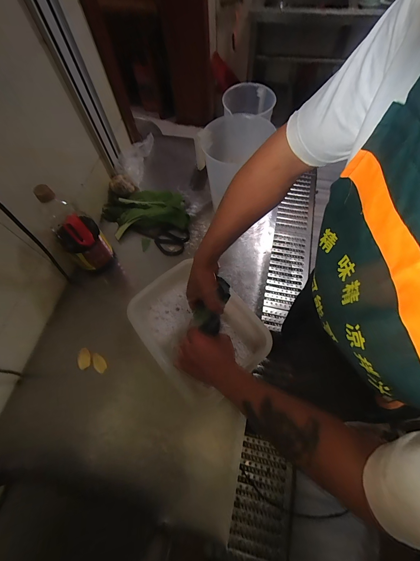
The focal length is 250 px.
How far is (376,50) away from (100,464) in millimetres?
835

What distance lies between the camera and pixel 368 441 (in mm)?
315

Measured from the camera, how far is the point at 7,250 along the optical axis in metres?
0.585

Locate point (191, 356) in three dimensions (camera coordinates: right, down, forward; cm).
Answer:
(-3.6, 14.9, 49.2)

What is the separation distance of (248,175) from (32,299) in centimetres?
64.1

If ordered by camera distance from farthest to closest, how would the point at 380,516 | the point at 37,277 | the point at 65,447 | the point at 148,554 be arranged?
the point at 37,277 → the point at 65,447 → the point at 148,554 → the point at 380,516

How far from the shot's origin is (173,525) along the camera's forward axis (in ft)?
1.713

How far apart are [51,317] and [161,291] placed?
1.156 ft

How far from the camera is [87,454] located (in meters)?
0.581

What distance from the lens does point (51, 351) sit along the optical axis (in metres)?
0.696

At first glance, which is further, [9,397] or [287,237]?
[287,237]

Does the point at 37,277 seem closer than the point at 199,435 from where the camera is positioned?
No

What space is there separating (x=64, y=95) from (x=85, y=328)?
635 millimetres

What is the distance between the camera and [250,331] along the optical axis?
0.647 m

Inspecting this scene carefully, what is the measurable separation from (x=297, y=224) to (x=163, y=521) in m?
1.673

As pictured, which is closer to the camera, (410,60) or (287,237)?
(410,60)

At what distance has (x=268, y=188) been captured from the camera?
16.64 inches

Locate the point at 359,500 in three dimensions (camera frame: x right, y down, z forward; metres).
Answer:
(0.168, 0.247, 0.279)

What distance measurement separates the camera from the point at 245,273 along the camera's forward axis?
76.0 cm

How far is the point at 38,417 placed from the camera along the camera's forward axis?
624mm

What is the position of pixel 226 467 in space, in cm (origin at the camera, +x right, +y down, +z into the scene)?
(3.8, 43.2, 57.5)

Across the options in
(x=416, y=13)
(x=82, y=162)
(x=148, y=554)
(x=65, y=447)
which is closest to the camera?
(x=416, y=13)

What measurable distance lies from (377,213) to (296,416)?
0.914 feet
